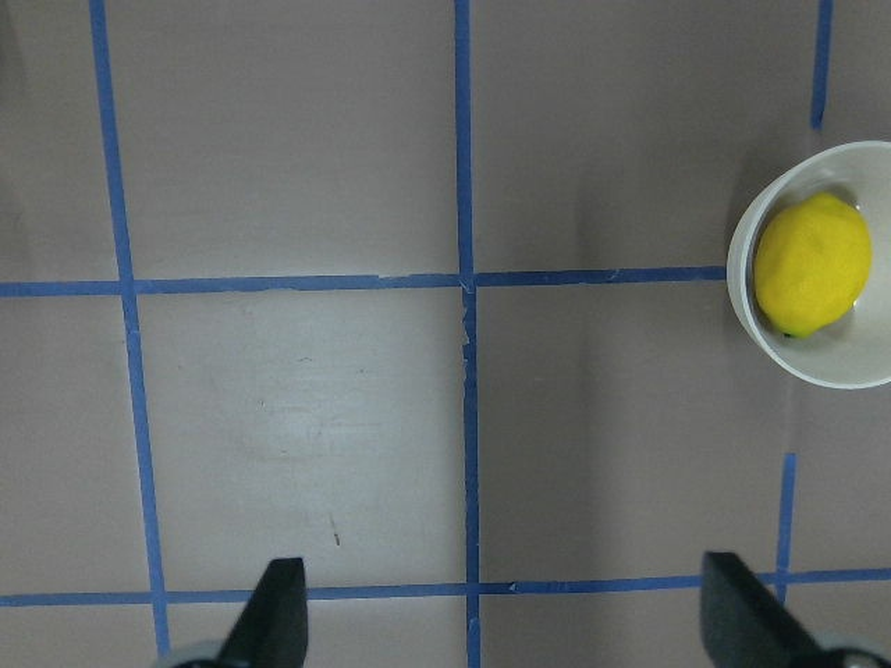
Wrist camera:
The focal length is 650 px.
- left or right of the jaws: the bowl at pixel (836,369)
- right
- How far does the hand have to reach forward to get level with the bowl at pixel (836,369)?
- 26.7 cm
